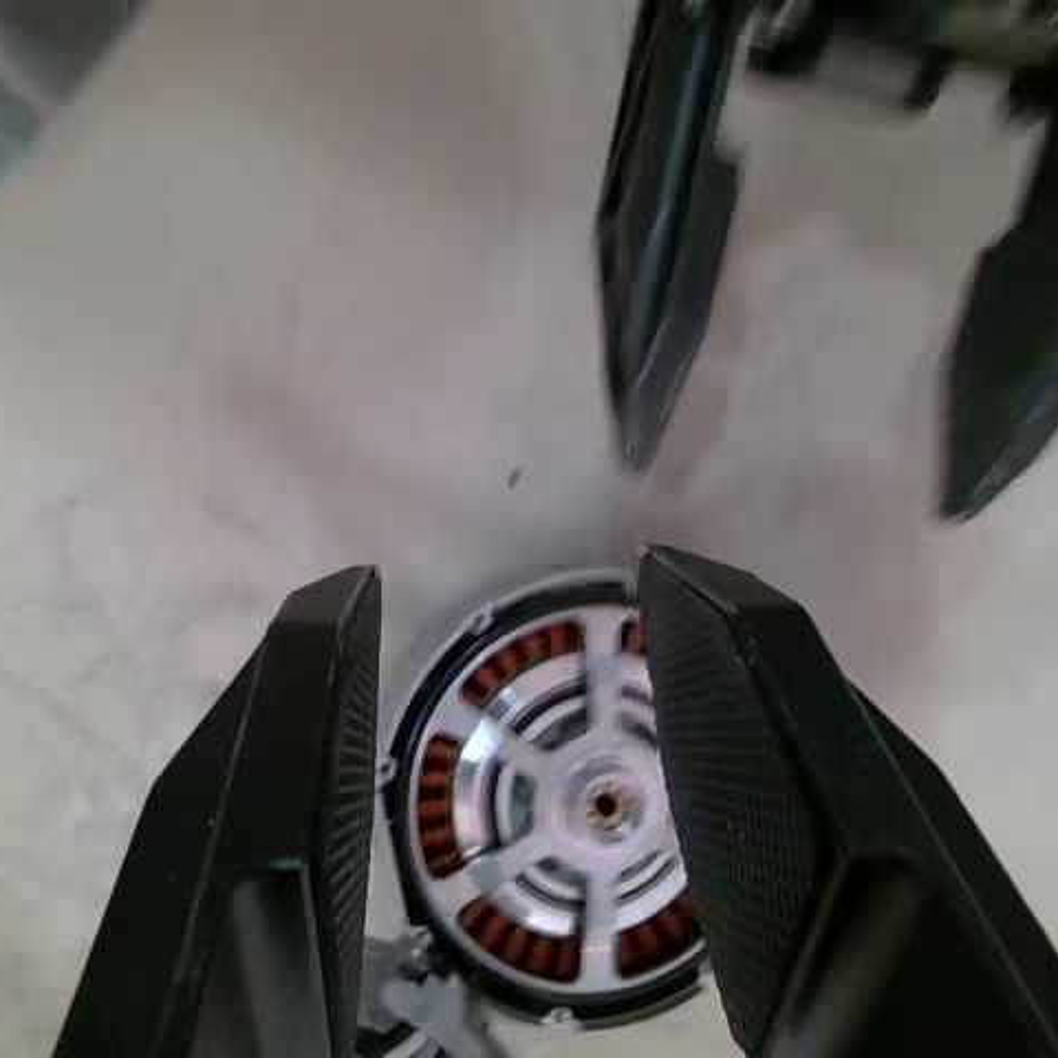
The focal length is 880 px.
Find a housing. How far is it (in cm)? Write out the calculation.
Pixel: (545, 816)
Endpoints: (492, 604), (570, 1016)
Apparent size = sqrt((570 - 492)**2 + (1016 - 604)**2) = 419 px
Real size ~ 8.8 cm
Distance from the camera = focal length * real size / apparent size = 880 * 8.8 / 419 = 18.5 cm
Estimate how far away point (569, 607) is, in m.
0.195
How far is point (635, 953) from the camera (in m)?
0.185
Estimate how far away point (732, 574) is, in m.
0.087
